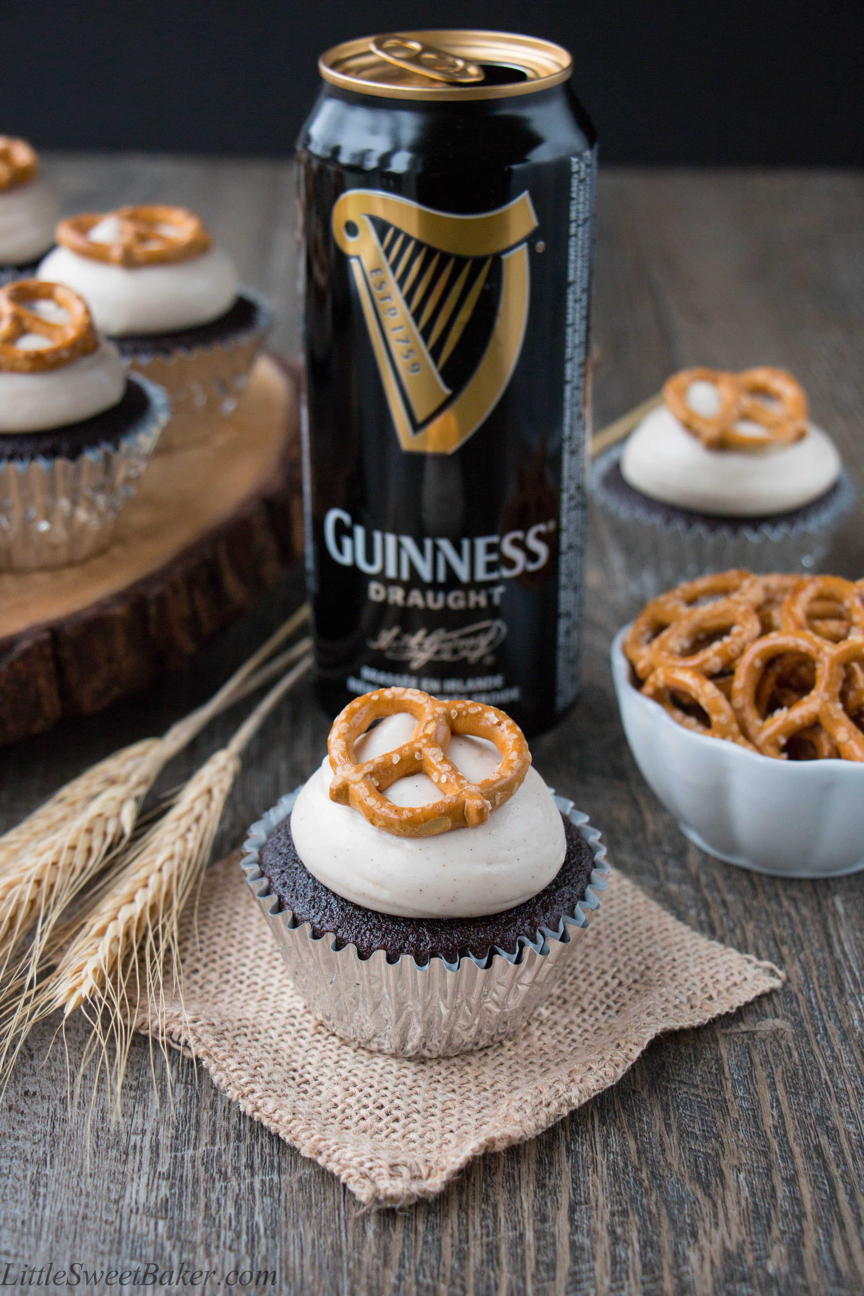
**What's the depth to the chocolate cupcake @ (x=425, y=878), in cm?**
I'd estimate 37.7 cm.

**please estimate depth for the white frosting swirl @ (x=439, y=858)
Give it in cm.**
Depth: 37.7 cm.

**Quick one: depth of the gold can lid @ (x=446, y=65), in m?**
The gold can lid @ (x=446, y=65) sits about 0.444 m away.

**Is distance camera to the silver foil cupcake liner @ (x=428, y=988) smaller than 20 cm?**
no

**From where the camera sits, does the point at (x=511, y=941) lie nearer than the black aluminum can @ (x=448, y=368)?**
yes

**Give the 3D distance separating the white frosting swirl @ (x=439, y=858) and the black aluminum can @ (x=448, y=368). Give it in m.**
It's about 0.120 m.

